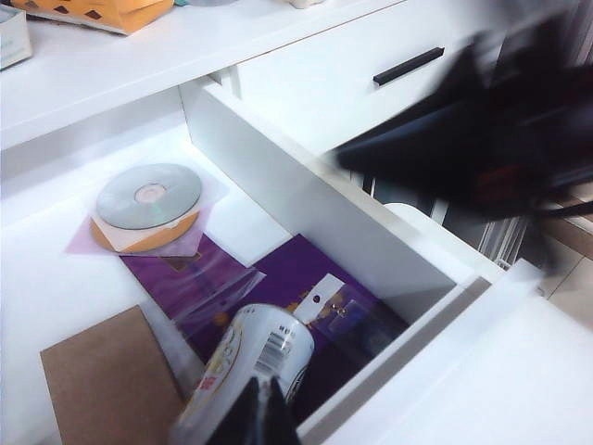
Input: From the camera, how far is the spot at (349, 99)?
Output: 0.607 m
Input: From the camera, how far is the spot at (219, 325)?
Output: 0.363 m
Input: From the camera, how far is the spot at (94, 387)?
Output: 0.314 m
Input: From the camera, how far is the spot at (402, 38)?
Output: 0.608 m
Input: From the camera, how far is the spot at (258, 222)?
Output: 0.471 m
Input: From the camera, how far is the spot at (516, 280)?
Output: 0.266 m
